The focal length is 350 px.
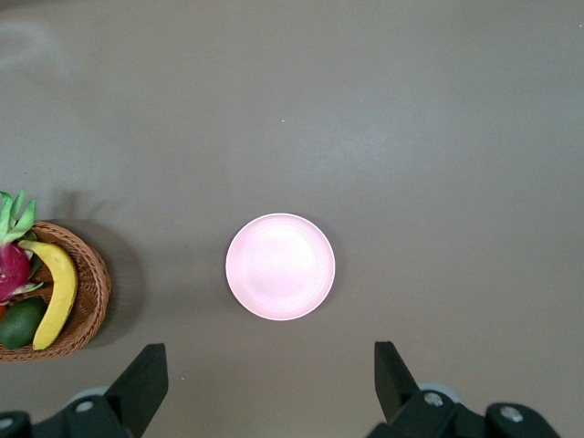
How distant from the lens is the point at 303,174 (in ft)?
2.136

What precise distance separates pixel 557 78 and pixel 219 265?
706 millimetres

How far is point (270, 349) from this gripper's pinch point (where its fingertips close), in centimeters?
55.1

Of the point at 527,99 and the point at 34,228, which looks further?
the point at 527,99

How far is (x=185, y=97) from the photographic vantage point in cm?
64.1

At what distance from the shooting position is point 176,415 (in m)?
0.693

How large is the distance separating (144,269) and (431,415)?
65.7 centimetres

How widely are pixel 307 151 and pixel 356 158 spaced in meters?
0.090

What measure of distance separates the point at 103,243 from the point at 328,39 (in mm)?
561

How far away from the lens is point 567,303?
0.669m

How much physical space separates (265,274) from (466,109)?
1.562 feet

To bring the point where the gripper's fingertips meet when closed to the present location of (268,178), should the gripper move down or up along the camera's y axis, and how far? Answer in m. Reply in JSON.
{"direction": "up", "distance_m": 0.137}

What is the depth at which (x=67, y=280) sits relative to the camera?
611 mm

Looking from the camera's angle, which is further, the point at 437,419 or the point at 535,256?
the point at 535,256

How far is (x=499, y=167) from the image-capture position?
647 millimetres

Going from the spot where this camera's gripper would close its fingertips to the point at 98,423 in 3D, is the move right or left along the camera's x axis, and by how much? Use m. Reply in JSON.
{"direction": "left", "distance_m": 0.042}

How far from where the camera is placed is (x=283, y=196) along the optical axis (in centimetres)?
65.5

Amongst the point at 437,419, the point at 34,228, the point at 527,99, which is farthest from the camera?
the point at 527,99

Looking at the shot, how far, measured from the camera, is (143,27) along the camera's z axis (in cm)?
63.1

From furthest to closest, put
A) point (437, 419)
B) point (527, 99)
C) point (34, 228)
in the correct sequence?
point (527, 99) > point (34, 228) > point (437, 419)

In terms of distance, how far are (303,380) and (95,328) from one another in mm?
392

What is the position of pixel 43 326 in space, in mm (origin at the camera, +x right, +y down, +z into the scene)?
(-431, 182, 601)

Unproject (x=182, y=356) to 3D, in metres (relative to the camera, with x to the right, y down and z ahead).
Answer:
(-0.218, 0.264, 0.683)

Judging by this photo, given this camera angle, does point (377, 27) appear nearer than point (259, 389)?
Yes

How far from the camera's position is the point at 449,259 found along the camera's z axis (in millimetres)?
663

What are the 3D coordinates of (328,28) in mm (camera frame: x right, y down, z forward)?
(62, -344, 629)

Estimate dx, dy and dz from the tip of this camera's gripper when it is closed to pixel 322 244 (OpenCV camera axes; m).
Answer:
(0.063, -0.017, 0.482)
